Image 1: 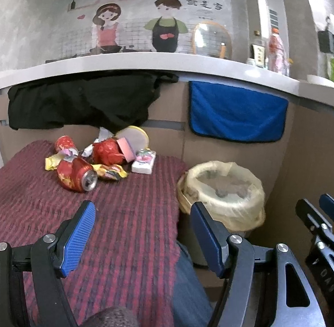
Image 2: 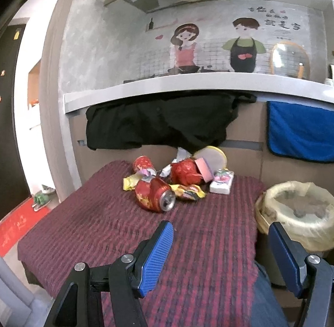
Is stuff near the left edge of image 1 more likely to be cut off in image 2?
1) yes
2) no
2

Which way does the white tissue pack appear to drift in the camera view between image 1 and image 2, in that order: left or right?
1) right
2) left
1

